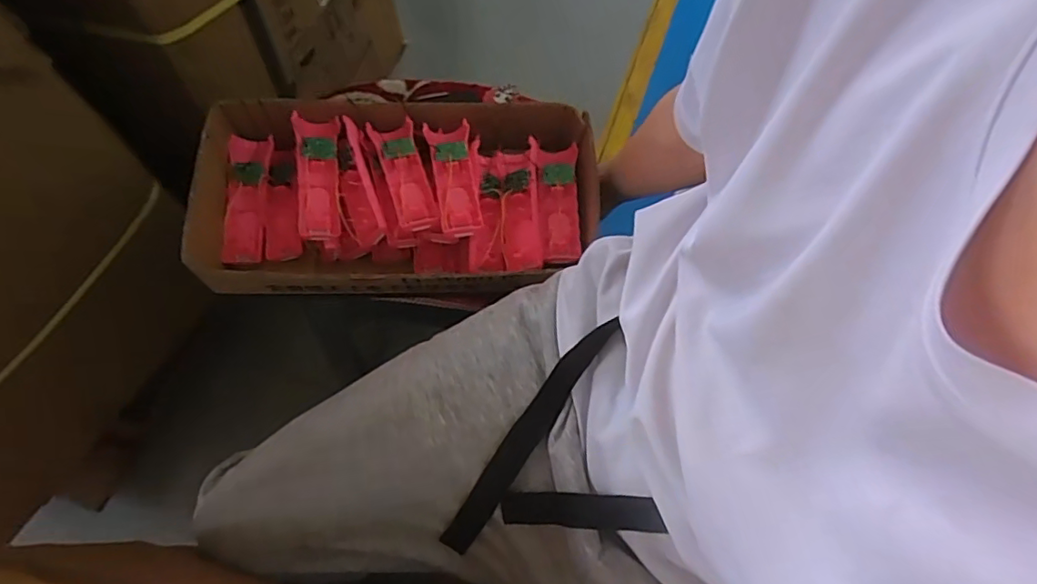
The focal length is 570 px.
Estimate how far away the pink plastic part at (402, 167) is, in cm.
67.6
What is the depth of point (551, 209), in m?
0.65
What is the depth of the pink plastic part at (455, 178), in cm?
66.9
